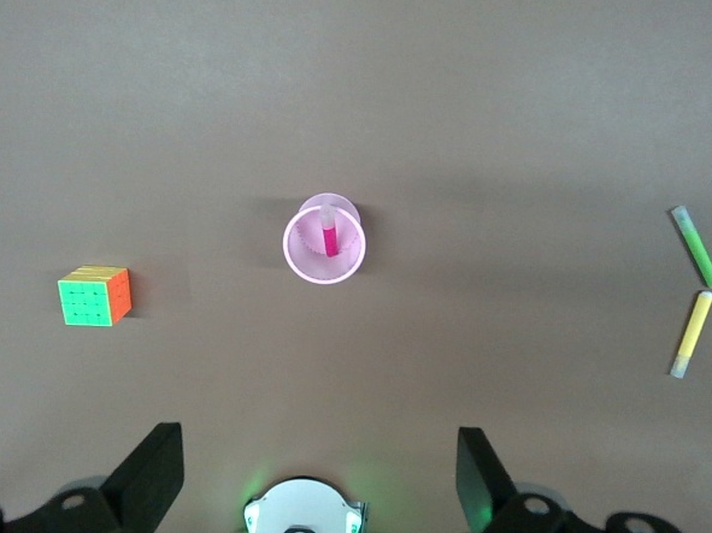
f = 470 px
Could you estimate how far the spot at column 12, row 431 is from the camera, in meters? 0.694
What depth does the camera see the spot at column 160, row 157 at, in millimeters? 577
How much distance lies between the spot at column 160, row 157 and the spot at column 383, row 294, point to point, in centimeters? 33.5
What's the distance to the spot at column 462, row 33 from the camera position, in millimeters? 540
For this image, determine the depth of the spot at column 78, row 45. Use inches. 21.1
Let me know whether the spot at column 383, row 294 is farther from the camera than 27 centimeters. Yes
